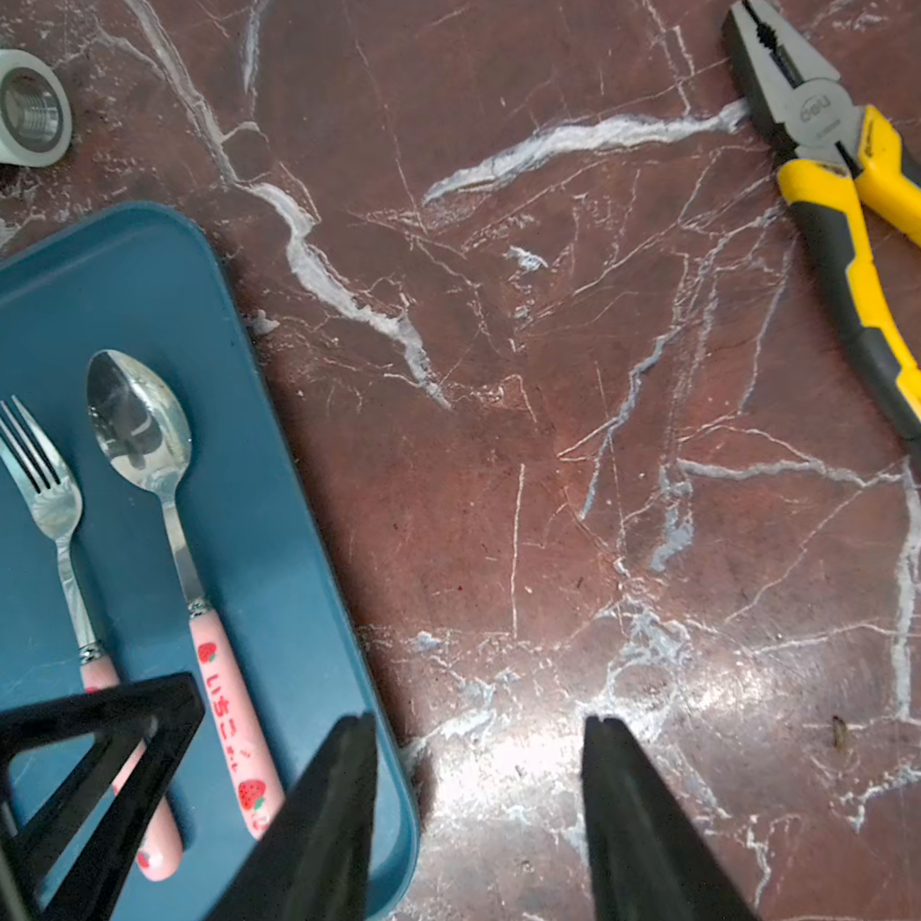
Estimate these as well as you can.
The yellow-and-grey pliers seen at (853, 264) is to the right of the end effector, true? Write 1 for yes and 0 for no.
1
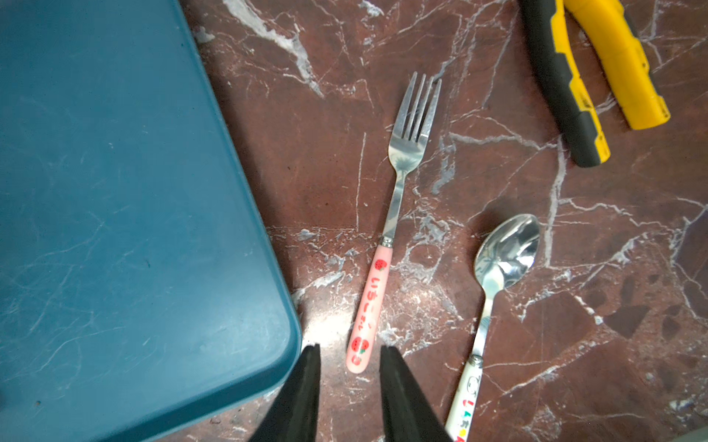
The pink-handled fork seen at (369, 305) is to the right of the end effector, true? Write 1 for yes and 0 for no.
1
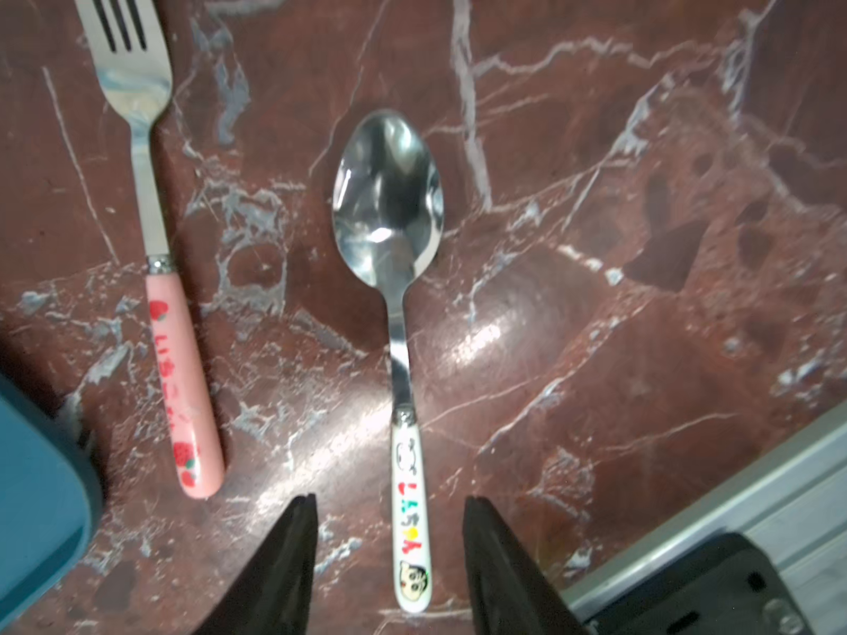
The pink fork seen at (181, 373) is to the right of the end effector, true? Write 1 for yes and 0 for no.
0
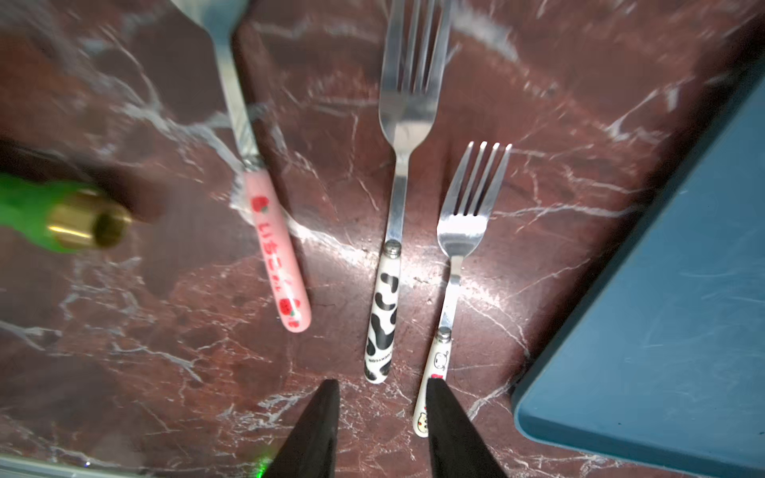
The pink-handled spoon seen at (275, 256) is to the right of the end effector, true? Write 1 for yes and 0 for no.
0
